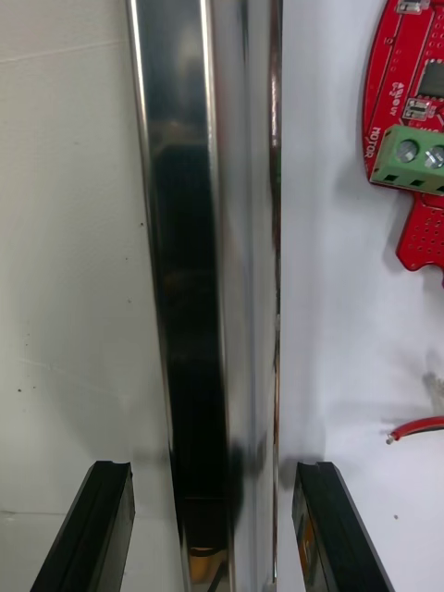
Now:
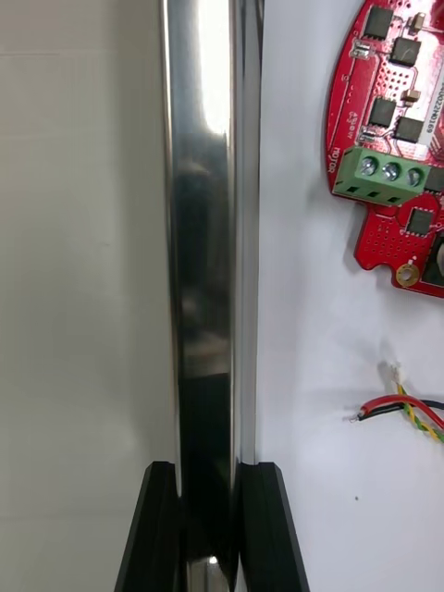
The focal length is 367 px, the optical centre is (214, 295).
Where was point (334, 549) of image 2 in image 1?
out of view
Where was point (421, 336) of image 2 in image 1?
out of view
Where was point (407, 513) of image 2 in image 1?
out of view
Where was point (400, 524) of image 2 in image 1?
out of view
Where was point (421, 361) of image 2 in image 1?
out of view
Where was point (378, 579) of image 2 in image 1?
out of view
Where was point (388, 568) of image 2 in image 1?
out of view
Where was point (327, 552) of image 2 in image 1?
out of view
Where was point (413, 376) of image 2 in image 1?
out of view
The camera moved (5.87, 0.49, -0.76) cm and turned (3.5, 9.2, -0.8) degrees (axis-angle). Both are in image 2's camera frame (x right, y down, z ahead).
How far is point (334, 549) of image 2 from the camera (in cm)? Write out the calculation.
In image 1: out of view, so can't triangulate
Depth by eye ≈ 13.0 cm
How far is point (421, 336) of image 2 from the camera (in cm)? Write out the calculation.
In image 1: out of view, so can't triangulate
Depth by eye ≈ 11.2 cm
